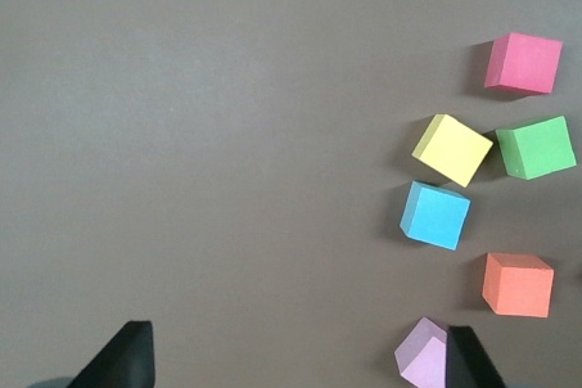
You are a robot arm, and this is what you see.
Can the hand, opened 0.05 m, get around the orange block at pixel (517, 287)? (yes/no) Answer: No
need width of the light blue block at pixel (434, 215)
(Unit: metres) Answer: Around 0.071 m across.
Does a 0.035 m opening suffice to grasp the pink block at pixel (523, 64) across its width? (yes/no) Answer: No
